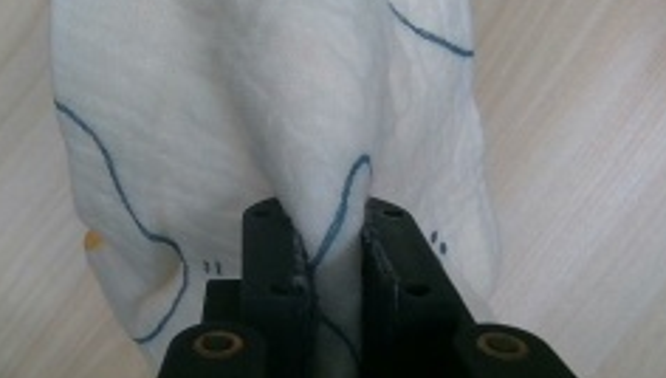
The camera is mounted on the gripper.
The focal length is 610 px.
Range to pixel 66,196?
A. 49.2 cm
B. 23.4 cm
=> B
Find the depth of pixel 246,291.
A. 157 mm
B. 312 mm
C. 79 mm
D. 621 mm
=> C
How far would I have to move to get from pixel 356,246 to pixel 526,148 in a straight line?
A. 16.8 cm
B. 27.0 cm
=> A
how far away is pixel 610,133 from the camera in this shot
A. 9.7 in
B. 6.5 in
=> A
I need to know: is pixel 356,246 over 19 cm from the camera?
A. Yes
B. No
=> B
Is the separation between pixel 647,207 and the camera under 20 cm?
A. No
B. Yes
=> A
